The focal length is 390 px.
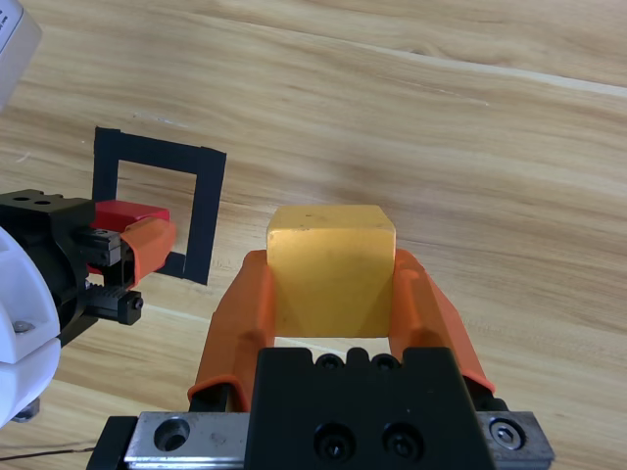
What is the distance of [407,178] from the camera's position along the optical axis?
26.3 cm

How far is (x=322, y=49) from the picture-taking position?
253 mm

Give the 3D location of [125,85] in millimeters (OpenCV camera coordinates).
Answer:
(-135, -113, 274)

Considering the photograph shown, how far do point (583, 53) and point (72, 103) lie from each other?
34.9 cm

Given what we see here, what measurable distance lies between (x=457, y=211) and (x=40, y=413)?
1.296 feet

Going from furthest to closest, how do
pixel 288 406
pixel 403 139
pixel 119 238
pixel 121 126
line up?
pixel 121 126
pixel 403 139
pixel 119 238
pixel 288 406

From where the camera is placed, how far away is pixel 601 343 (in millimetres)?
269

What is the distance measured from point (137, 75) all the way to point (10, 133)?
0.115 m

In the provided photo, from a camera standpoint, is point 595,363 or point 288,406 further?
point 595,363

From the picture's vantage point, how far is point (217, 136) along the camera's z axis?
27.3 cm

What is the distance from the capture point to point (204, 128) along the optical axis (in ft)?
0.896

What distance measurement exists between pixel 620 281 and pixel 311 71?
25.4 centimetres

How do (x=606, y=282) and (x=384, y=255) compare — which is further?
(x=606, y=282)

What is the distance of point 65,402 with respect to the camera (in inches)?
13.26

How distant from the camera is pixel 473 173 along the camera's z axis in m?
0.257

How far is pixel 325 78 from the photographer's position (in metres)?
0.256

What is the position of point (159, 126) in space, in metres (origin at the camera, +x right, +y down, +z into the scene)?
(-0.112, -0.084, 0.277)

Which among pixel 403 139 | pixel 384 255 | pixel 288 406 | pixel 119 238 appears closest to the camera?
pixel 288 406

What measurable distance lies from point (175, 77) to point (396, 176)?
169 mm

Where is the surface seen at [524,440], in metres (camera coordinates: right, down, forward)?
(0.042, 0.039, 0.075)

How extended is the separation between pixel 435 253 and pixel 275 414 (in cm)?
22.4

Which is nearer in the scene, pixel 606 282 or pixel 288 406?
pixel 288 406

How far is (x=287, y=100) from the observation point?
0.262m
